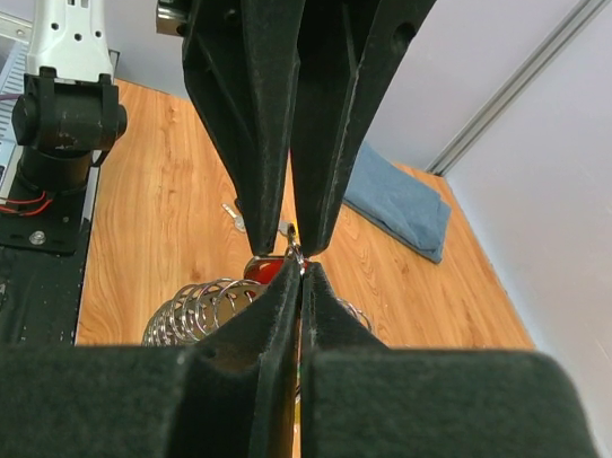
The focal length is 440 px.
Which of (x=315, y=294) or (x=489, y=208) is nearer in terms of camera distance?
(x=315, y=294)

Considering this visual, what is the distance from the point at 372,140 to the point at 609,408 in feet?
2.108

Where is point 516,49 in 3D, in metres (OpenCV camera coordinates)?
(0.416, -0.355, 0.834)

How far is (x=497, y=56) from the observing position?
0.843m

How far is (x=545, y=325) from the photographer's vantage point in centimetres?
76.9

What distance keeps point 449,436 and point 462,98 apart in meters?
0.980

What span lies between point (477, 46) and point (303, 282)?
84.9 cm

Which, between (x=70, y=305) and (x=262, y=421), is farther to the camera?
(x=70, y=305)

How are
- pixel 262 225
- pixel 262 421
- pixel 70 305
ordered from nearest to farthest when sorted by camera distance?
pixel 262 421 < pixel 262 225 < pixel 70 305

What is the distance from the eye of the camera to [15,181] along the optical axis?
475 millimetres

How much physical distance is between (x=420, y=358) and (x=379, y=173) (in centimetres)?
83.1

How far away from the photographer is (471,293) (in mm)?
764

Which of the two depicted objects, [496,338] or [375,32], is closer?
[375,32]

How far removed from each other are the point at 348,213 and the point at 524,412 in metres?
0.712

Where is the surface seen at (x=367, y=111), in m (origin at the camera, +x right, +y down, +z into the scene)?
(0.020, -0.039, 0.143)

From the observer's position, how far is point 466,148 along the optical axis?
992 millimetres

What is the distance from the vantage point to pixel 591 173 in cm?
74.0

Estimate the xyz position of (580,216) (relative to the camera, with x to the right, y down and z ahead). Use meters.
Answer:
(0.481, -0.022, 0.744)

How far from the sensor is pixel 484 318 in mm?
738

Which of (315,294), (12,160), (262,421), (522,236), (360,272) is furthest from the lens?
(522,236)

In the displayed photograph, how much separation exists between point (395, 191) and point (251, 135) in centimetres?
71.4

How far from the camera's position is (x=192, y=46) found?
0.153m

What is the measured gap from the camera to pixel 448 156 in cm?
101.9
